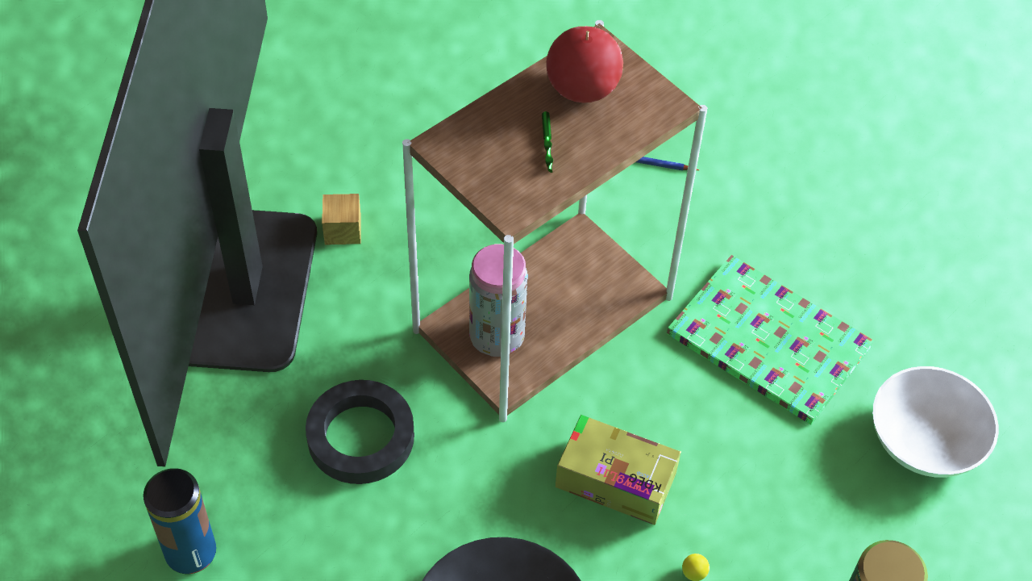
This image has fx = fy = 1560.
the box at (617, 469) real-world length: 0.12 m
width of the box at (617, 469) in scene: 0.08 m
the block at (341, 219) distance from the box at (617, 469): 0.45 m
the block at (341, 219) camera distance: 1.81 m
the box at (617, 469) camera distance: 1.62 m
